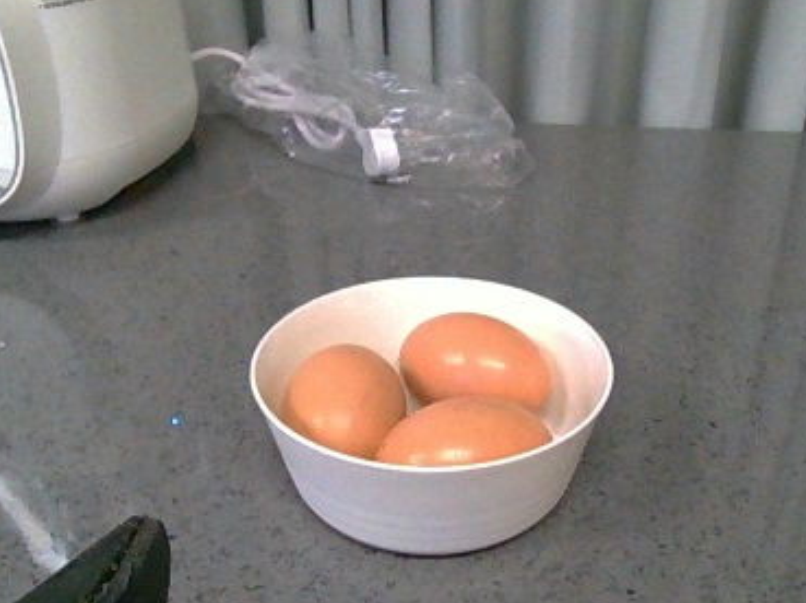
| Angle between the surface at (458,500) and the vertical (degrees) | 16 |
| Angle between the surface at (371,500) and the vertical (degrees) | 16 |
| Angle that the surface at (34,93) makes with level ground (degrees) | 88 |
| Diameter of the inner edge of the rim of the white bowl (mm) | 110 |
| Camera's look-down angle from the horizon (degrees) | 28 |
